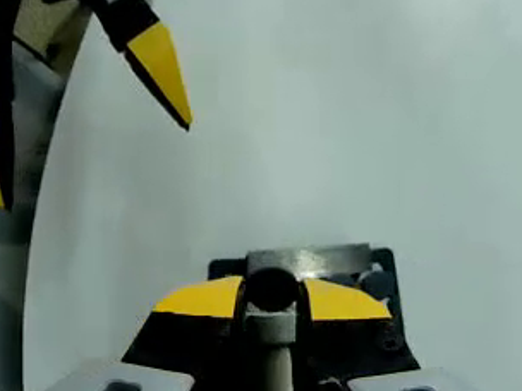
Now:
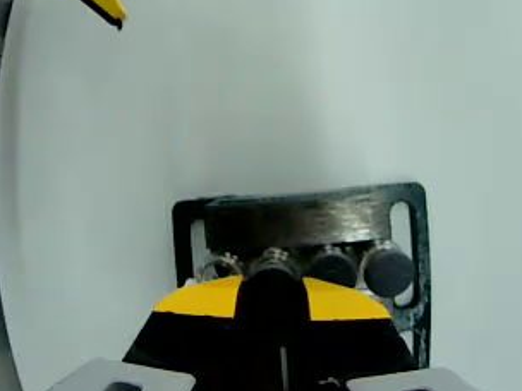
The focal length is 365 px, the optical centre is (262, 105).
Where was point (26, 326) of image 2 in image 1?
[47, 364]
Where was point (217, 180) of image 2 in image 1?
[241, 247]
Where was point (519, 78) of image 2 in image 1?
[459, 177]
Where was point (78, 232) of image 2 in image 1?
[118, 283]
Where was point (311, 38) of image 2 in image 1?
[310, 152]
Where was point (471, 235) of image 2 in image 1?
[429, 286]
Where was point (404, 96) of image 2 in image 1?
[375, 192]
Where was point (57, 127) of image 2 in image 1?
[106, 199]
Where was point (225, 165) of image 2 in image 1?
[248, 236]
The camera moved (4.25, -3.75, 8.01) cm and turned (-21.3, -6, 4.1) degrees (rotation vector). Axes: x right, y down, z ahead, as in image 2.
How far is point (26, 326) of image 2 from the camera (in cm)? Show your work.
Match in image 1: (47, 364)
Lens distortion: too large to triangulate
Depth ~ 19.0 cm
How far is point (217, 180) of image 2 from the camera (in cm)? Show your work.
Match in image 1: (241, 247)
Lens distortion: too large to triangulate
Depth ~ 20.1 cm
